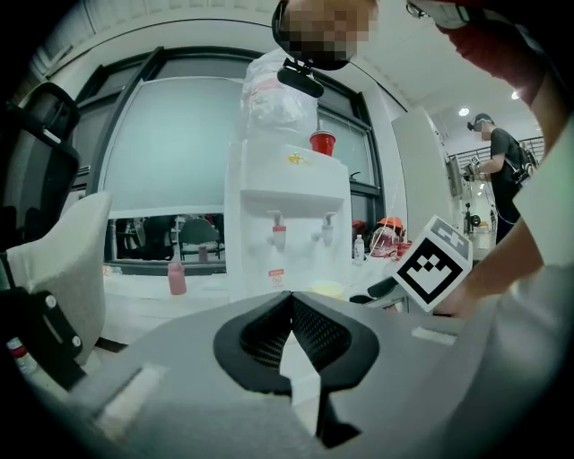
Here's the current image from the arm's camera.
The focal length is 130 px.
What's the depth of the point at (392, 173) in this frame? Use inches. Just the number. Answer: 45.3
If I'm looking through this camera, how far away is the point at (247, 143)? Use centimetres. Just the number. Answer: 22.0
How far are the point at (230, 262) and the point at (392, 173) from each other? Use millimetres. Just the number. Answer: 1625
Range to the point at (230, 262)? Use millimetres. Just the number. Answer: 215
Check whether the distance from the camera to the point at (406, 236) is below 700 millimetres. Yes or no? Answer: No.
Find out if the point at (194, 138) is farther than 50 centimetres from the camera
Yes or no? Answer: Yes.
